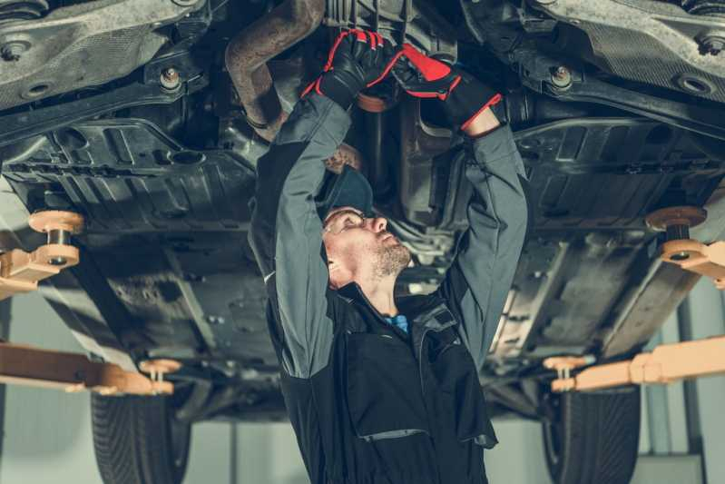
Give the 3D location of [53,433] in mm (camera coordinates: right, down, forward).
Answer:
(-2113, 1307, 7570)

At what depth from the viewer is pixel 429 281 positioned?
418cm

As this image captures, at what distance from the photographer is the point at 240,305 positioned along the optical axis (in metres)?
4.35

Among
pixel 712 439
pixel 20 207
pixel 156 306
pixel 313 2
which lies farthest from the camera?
pixel 712 439

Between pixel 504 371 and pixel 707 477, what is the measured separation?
3187 mm

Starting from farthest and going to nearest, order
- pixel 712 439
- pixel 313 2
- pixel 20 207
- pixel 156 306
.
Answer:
1. pixel 712 439
2. pixel 156 306
3. pixel 20 207
4. pixel 313 2

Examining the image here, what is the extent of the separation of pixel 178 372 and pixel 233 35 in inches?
83.6

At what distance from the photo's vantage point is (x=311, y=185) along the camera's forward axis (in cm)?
284

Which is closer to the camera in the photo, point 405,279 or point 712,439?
point 405,279

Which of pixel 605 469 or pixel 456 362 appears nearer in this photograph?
pixel 456 362

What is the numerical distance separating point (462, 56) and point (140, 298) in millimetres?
1752

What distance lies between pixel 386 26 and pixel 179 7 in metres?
0.56

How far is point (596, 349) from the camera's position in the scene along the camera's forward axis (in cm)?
476

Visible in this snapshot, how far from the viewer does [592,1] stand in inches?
108

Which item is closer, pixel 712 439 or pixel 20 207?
pixel 20 207

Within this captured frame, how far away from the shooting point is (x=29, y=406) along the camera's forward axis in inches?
291

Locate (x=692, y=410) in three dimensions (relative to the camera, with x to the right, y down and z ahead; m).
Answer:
(2.35, 1.20, 7.88)

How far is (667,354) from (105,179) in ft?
7.31

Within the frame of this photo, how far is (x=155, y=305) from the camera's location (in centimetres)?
439

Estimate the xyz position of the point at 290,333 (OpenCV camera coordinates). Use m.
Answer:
(-0.18, 0.24, 2.86)

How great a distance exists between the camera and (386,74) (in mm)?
2957

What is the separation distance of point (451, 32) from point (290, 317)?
3.02 ft

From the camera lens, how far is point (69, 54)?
286 centimetres
